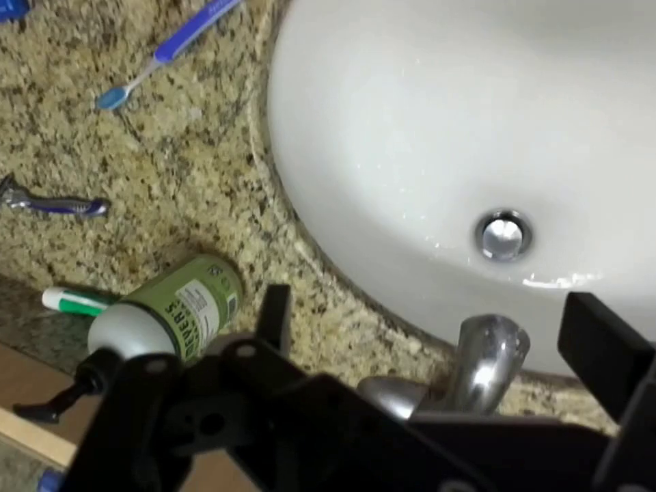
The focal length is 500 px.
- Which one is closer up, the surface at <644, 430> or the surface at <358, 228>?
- The surface at <644, 430>
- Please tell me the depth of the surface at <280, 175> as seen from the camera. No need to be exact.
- ~40 centimetres
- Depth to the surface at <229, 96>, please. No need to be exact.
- ~38 centimetres
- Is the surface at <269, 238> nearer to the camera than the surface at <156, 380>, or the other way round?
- The surface at <156, 380>
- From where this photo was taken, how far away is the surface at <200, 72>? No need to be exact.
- ~38 centimetres
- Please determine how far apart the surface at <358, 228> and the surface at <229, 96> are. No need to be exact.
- ~14 centimetres
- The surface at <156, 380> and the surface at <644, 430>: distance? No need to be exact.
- ~9 centimetres
